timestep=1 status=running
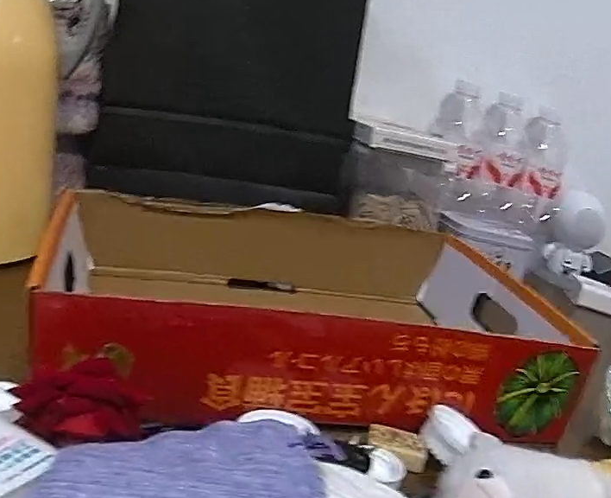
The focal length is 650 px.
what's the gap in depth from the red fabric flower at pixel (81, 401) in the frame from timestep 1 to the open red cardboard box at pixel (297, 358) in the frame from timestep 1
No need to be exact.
7 cm
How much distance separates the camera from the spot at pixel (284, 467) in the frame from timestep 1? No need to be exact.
21 cm
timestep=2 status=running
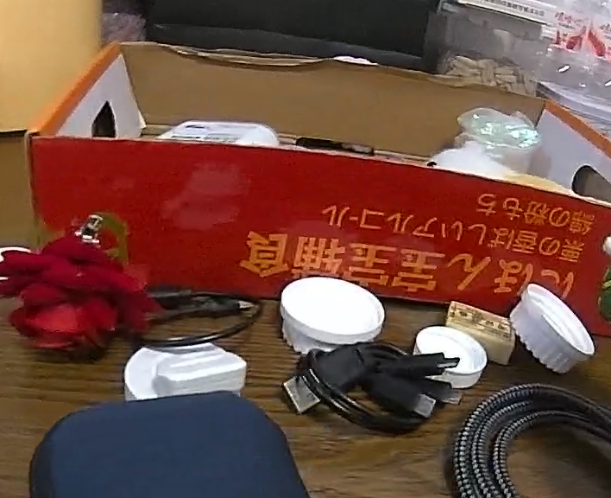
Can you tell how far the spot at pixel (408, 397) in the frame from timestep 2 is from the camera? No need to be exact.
22 cm
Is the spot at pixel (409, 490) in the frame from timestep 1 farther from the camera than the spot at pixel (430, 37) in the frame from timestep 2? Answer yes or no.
no
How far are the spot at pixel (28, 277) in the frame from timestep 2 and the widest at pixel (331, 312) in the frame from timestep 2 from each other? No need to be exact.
11 cm
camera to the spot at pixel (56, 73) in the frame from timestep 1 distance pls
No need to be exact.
51 cm
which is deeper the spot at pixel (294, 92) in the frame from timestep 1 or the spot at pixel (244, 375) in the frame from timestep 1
the spot at pixel (294, 92) in the frame from timestep 1
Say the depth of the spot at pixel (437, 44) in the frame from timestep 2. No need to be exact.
61 cm
